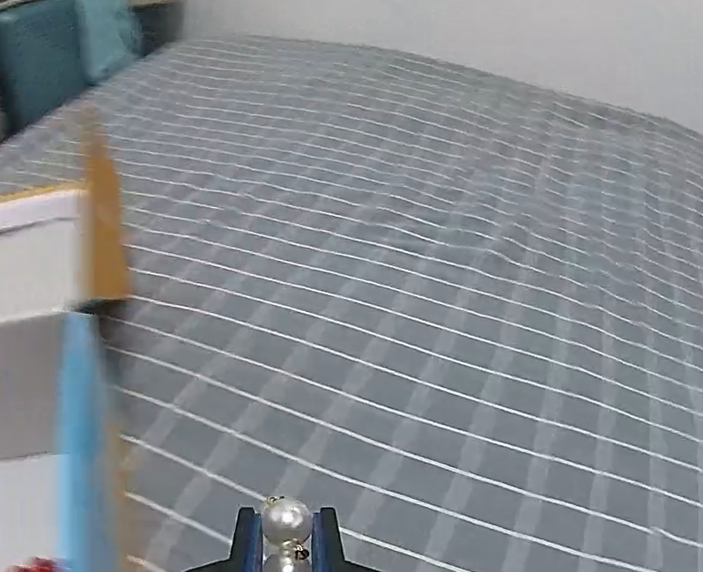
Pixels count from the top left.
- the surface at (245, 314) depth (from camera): 0.458 metres
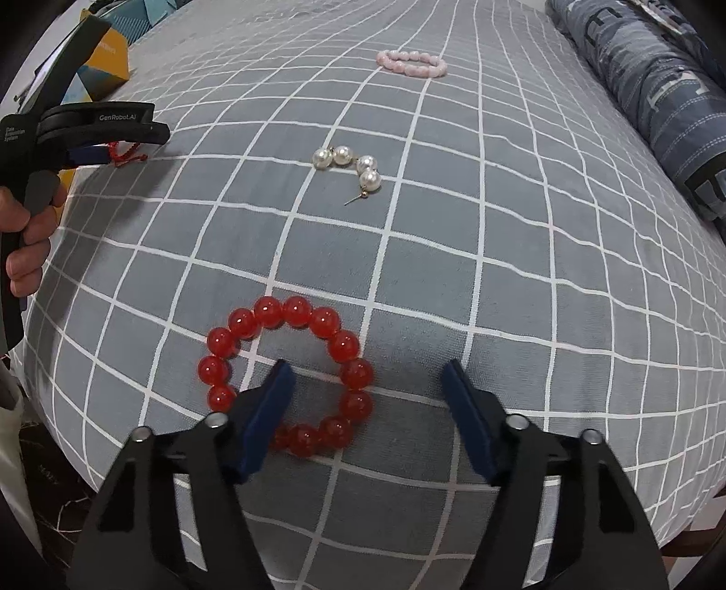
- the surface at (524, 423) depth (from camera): 0.070 metres
